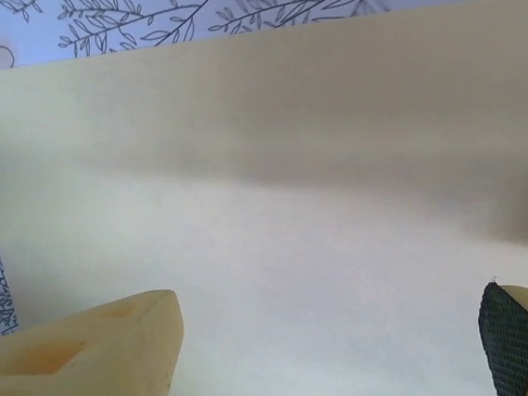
The horizontal offset in the image from the tool tip to the sheet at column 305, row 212 is 8 mm to the left.
Along the gripper's pointing direction, the sheet lies ahead of the fingertips by 31 mm.
